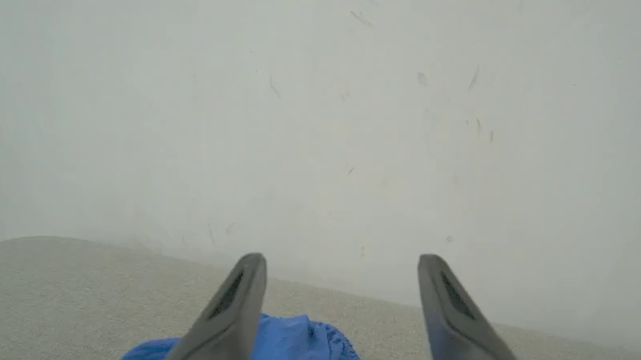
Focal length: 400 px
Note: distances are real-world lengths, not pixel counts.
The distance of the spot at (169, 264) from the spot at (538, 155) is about 19.5 inches.
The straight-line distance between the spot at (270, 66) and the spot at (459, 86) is 9.9 inches.
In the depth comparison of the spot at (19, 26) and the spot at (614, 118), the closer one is the spot at (614, 118).
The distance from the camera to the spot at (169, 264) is 20.8 inches.
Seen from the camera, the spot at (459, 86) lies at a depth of 19.2 inches.
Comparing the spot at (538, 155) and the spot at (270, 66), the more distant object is the spot at (270, 66).
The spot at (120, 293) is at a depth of 17.4 inches.
